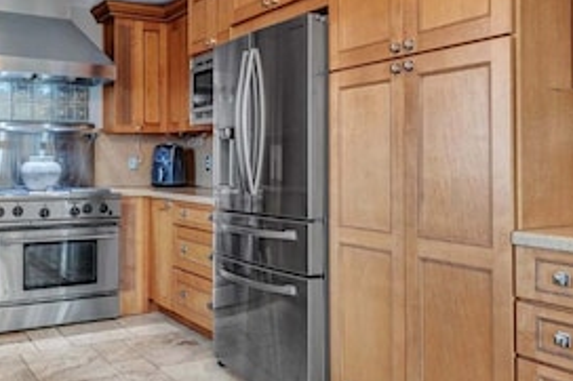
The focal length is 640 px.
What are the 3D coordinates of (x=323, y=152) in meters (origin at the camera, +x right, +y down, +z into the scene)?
(0.15, -0.17, 2.76)

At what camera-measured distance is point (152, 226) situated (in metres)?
4.53

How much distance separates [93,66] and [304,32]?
7.42ft

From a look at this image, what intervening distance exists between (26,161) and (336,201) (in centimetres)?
303

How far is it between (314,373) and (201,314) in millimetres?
1341

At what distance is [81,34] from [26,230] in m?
1.56

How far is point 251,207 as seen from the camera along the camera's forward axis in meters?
3.07

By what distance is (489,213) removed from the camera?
210cm

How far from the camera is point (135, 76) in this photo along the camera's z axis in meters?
4.89

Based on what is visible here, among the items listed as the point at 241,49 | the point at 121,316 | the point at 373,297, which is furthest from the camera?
the point at 121,316

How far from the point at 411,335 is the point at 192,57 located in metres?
2.50

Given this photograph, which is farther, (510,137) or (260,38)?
(260,38)

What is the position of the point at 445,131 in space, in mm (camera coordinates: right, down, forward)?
(547, -208, 2246)

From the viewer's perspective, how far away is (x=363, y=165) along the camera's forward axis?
2588mm

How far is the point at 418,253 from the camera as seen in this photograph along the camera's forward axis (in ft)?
7.70

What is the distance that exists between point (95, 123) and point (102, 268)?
133 centimetres

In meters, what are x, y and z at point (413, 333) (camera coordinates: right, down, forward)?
(0.46, 0.52, 2.37)

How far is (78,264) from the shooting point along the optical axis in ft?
13.9

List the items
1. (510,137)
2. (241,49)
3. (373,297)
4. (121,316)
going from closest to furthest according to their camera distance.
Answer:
(510,137)
(373,297)
(241,49)
(121,316)

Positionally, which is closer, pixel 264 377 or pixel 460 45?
pixel 460 45

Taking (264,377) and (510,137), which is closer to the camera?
(510,137)

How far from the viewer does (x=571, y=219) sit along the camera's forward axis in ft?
7.20

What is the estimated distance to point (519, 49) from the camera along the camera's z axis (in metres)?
2.04
